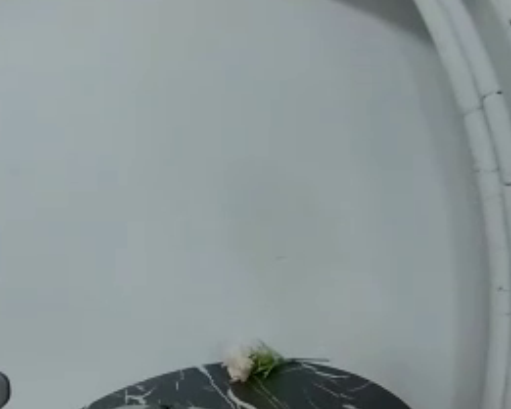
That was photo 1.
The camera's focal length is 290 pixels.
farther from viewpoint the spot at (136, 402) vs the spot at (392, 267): spot at (392, 267)
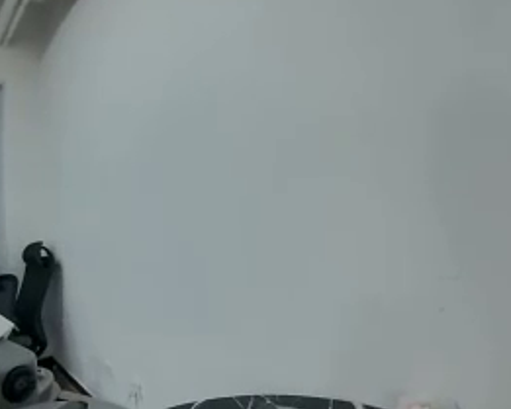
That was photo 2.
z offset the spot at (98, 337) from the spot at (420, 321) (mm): 793
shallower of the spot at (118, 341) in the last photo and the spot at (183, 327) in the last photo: spot at (183, 327) in the last photo
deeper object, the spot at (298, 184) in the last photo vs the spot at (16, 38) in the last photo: spot at (16, 38) in the last photo
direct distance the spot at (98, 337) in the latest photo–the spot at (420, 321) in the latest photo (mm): 1519
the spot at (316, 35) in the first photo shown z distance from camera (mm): 954
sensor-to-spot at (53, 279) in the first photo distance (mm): 872
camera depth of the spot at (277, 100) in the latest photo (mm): 787
